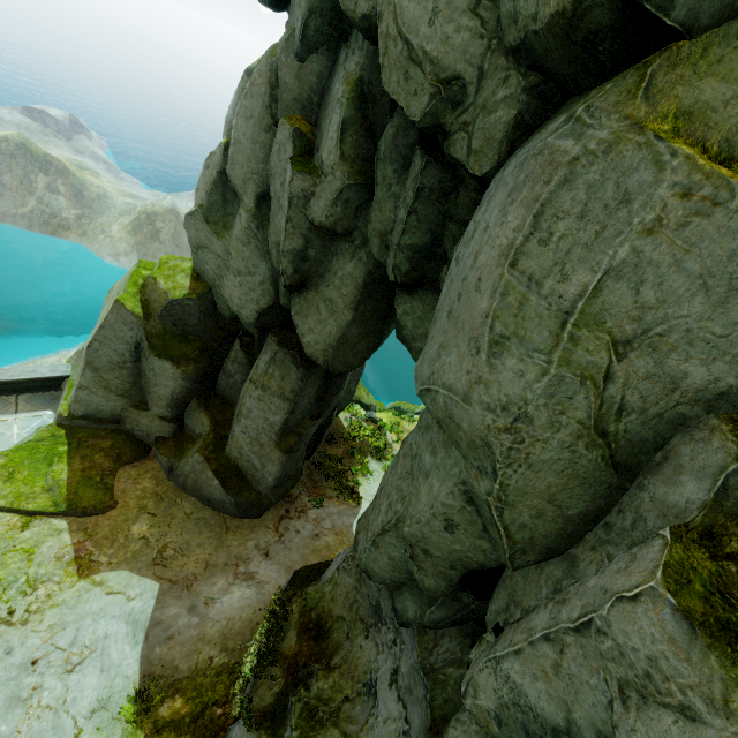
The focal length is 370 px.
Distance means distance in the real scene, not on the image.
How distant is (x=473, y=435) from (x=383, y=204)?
4.75 meters

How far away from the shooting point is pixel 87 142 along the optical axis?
170 feet

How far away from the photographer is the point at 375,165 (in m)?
6.45

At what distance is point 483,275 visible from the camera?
10.4 feet

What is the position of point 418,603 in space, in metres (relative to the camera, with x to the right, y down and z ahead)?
(0.77, 3.69, 5.80)

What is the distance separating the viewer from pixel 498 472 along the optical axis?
3.06 m

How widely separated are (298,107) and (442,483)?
857cm

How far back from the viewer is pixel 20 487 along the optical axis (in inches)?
454

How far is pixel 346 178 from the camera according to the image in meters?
6.93

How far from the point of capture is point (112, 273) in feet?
125

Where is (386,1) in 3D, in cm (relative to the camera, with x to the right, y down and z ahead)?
(22, -451, 453)

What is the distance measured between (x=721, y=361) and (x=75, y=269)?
4886 centimetres

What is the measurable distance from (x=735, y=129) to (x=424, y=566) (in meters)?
5.06

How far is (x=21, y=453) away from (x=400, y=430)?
17779mm

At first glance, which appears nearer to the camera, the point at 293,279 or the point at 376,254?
the point at 376,254

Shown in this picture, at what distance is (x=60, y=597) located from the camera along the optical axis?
10164 millimetres

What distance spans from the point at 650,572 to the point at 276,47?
35.0 ft

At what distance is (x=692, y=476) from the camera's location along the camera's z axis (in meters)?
2.65

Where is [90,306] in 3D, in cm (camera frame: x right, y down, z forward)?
(-2752, -621, 3647)

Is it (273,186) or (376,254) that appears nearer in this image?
(376,254)

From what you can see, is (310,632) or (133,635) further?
(133,635)

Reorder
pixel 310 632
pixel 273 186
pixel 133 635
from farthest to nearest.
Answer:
1. pixel 133 635
2. pixel 273 186
3. pixel 310 632

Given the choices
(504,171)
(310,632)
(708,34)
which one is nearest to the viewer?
(708,34)
